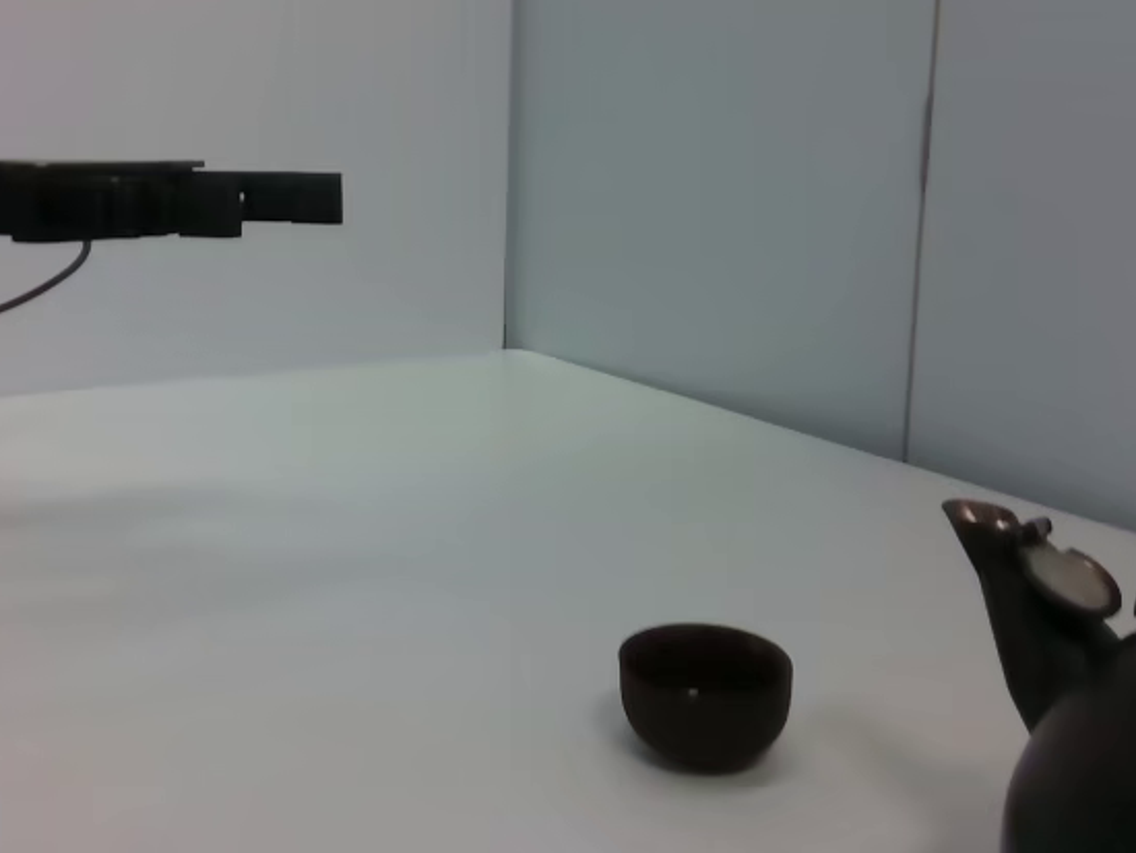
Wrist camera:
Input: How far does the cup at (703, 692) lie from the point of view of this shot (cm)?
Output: Around 35.6 centimeters.
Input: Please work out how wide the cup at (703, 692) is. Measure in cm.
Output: About 4.9 centimeters.
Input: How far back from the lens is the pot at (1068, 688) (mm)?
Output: 294 millimeters from the camera.
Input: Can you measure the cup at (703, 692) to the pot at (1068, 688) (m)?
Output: I'd say 0.099 meters.
